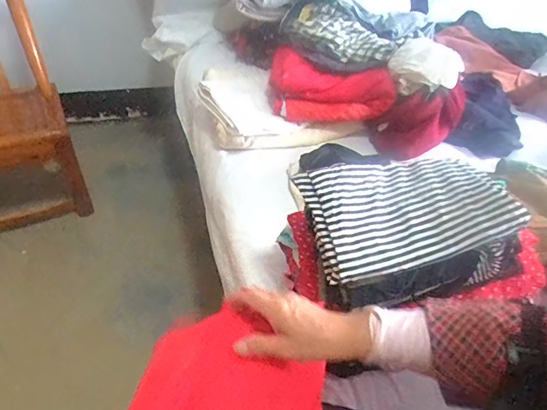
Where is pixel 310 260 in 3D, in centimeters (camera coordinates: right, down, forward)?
(5.1, 7.6, 55.8)

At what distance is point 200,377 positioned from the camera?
1.407 ft

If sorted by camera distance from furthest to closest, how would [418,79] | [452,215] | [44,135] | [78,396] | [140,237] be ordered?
[140,237], [44,135], [78,396], [418,79], [452,215]

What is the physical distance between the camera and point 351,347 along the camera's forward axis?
395mm

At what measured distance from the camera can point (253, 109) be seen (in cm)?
105.2

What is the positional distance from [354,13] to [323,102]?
342 millimetres

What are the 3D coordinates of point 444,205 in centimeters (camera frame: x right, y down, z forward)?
(21.1, 0.1, 51.0)

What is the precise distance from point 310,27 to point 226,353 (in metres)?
0.856

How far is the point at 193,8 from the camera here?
54.17 inches

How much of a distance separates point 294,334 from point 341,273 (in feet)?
0.335

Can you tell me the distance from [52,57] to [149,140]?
0.506 meters

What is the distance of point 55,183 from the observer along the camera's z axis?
1.329 m

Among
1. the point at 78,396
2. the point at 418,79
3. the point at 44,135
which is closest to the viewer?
the point at 418,79

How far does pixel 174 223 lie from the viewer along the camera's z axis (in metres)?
1.441

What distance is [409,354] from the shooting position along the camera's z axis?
0.384 metres

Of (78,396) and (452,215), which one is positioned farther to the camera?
(78,396)

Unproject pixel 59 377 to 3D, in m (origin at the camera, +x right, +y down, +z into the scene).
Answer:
(-0.546, 0.441, 1.051)

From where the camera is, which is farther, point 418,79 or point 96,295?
point 96,295

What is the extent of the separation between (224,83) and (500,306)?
2.831 ft

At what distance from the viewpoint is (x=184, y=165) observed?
1681 millimetres

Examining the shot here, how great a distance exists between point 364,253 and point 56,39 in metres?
1.684

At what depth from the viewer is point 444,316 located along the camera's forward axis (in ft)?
1.275
